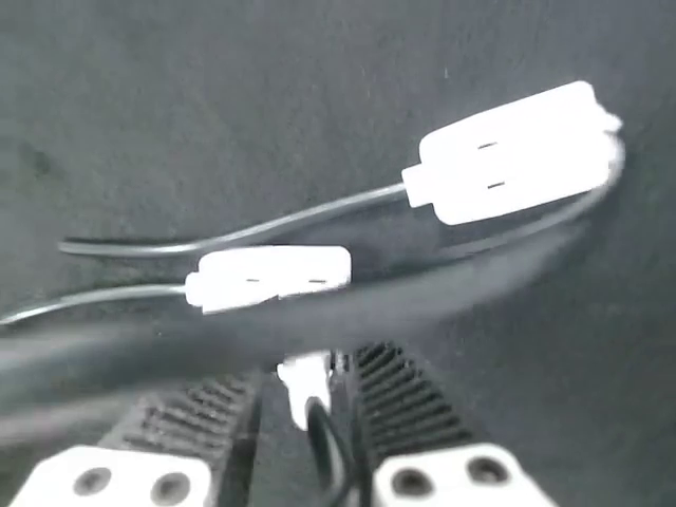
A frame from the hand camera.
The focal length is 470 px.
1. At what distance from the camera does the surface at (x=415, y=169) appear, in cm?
The surface at (x=415, y=169) sits about 16.6 cm away.
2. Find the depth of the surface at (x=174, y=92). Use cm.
The depth is 17.2 cm.
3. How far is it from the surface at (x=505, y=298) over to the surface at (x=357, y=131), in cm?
Best guess: 8.1 cm.
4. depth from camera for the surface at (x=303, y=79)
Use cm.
It's about 16.6 cm away.
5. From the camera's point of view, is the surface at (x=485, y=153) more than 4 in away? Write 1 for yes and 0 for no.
1
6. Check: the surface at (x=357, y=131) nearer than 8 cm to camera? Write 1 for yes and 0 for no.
0
